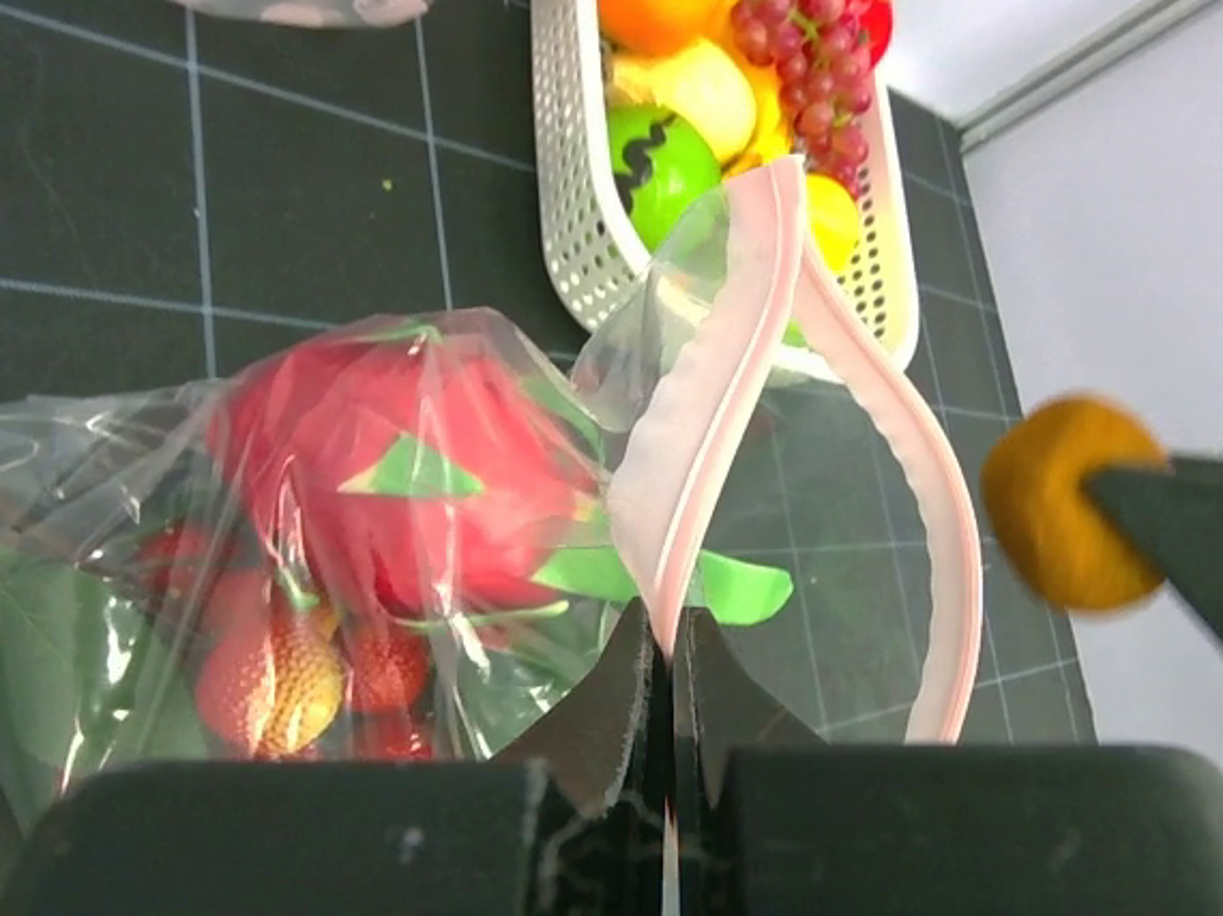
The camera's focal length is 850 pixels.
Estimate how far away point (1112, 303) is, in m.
0.761
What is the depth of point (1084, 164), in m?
0.777
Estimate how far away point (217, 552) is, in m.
0.290
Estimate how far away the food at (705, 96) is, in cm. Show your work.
Actual span ≈ 8.0 cm
Endpoints: (627, 52), (754, 123)
Apparent span = √((754 − 627)² + (123 − 52)²) = 145 px
Depth = focal length × actual span ÷ apparent span = 850 × 8.0 ÷ 145 = 46.9 cm
